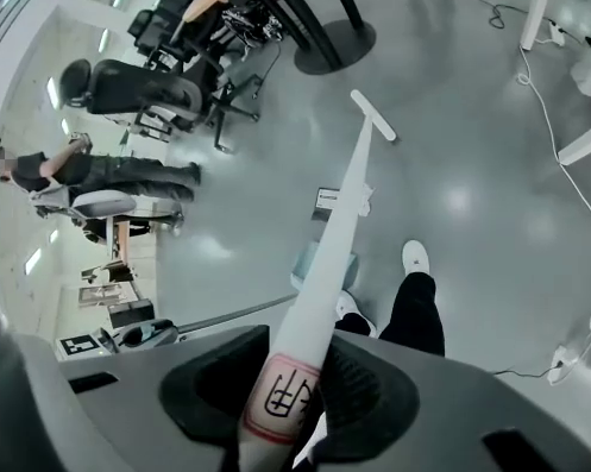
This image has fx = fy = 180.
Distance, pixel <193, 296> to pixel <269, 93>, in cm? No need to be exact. Close to 206 centimeters.
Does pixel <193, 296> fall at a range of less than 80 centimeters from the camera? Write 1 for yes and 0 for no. 0
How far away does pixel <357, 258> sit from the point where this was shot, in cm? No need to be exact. Estimated at 85 centimeters.
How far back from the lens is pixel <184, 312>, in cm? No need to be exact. Approximately 184 centimeters.
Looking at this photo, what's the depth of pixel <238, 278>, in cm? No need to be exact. 130 centimeters.
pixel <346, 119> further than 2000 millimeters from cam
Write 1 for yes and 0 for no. 0
